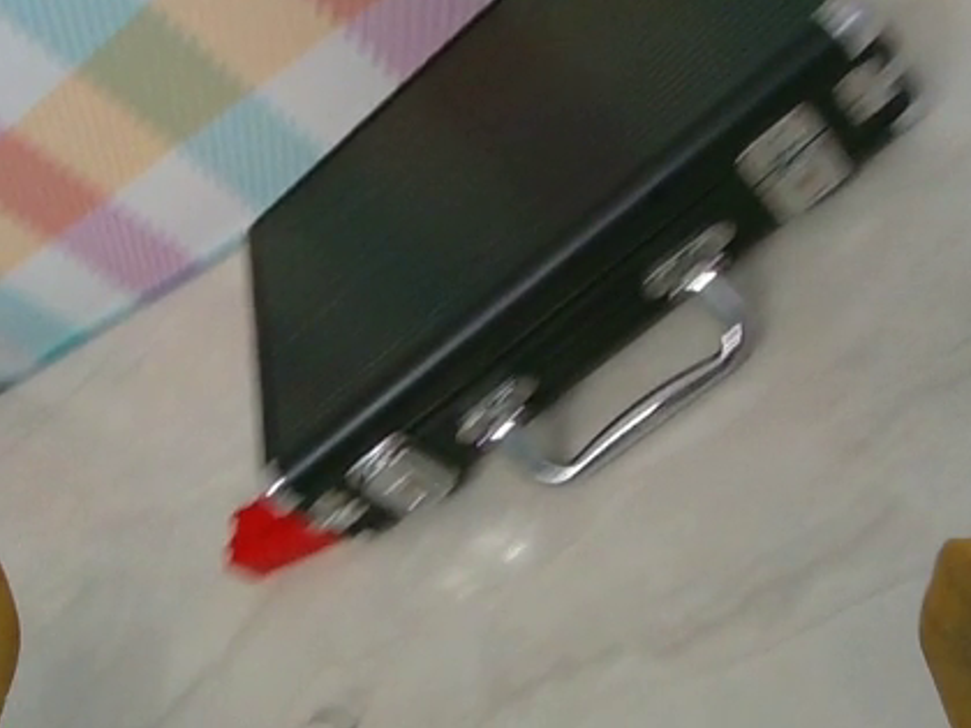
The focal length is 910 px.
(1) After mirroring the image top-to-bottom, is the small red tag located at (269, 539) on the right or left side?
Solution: Left
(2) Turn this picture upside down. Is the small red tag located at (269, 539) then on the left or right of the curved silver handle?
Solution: Right
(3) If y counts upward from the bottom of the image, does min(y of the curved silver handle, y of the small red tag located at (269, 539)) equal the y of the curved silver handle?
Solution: No
